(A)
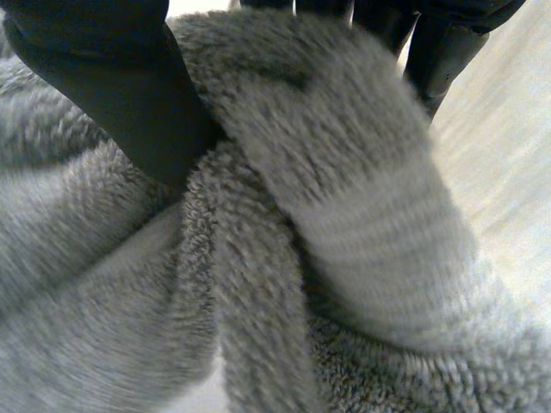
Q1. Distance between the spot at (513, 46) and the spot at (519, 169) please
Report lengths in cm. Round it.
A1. 17

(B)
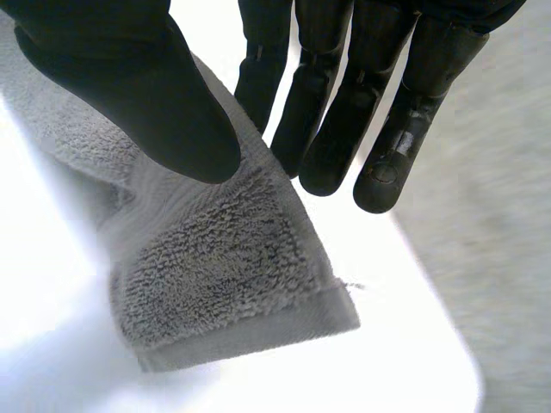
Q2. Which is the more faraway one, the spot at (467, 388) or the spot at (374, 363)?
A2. spot at (467, 388)

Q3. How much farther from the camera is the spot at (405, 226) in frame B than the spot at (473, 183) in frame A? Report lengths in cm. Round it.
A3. 20

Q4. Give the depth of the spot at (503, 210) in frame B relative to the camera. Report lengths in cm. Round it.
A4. 57

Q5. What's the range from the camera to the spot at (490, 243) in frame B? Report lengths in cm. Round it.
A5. 59

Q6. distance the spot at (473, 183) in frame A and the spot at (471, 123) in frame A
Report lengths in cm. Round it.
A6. 9

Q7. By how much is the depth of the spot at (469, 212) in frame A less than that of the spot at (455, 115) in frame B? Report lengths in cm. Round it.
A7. 12

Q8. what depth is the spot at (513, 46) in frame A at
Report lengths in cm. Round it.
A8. 46

